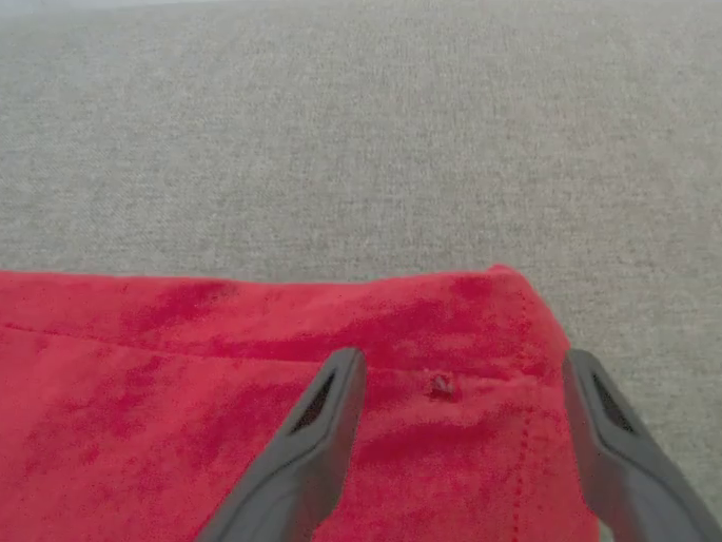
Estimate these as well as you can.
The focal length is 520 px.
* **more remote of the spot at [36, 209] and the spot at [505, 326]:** The spot at [36, 209]
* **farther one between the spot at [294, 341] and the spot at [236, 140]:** The spot at [236, 140]
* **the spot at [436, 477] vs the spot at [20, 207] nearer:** The spot at [436, 477]
